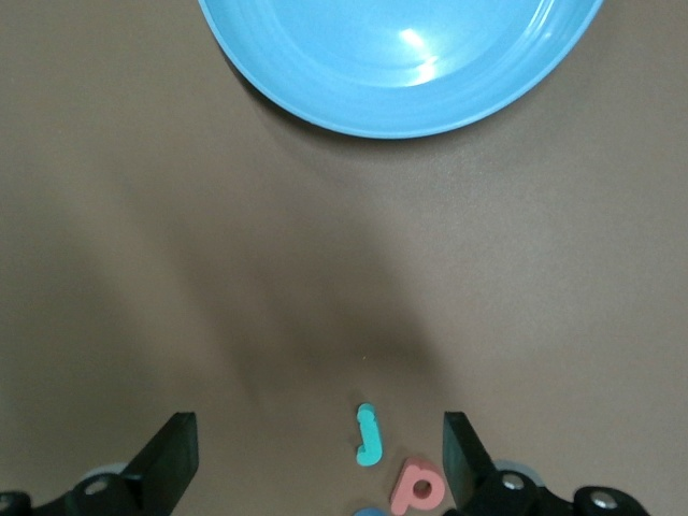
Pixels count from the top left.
depth to the spot at pixel (584, 25) - 18.0 cm
the spot at pixel (464, 16) camera depth - 20.5 cm
camera depth of the spot at pixel (282, 38) - 21.2 cm
distance camera to the spot at pixel (610, 34) - 20.4 cm
viewer distance to the spot at pixel (509, 173) - 21.5 cm
the spot at pixel (468, 224) range from camera - 22.0 cm
